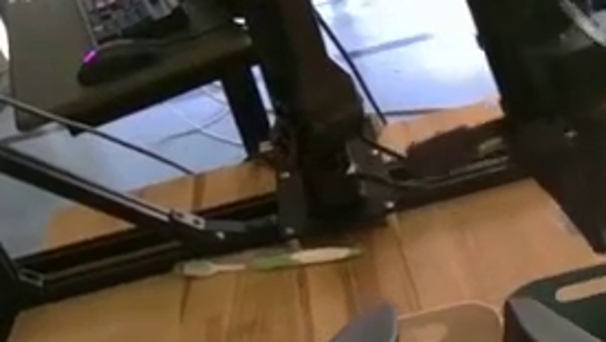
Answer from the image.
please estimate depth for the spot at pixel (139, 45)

109.9 cm

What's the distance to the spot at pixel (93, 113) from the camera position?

104.2 cm

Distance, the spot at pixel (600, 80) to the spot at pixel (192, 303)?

48.9 cm

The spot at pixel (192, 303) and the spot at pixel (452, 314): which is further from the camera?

the spot at pixel (192, 303)

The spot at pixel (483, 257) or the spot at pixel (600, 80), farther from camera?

the spot at pixel (483, 257)

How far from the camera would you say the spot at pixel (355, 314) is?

64.9 cm

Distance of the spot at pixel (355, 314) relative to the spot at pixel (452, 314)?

15.0 cm

